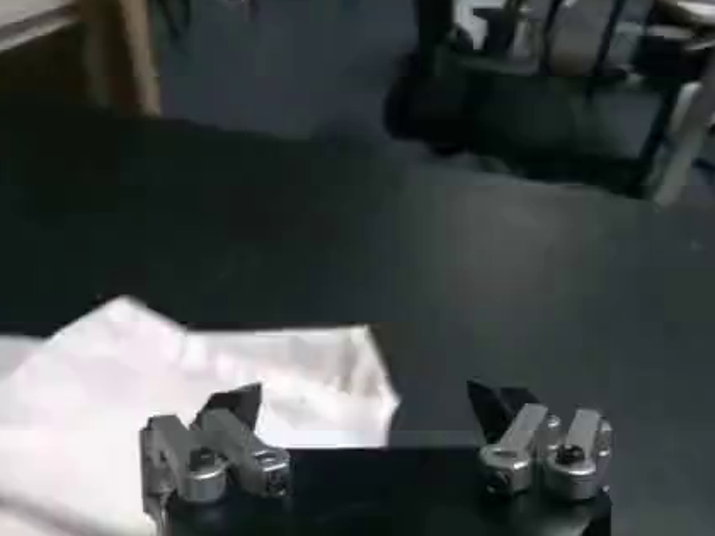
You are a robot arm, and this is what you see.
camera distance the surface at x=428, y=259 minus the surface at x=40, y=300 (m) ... 0.069
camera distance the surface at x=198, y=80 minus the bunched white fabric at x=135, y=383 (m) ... 2.530
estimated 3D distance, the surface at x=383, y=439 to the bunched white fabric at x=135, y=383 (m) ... 0.140
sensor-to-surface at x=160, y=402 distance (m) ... 0.297
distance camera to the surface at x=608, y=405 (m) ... 0.329
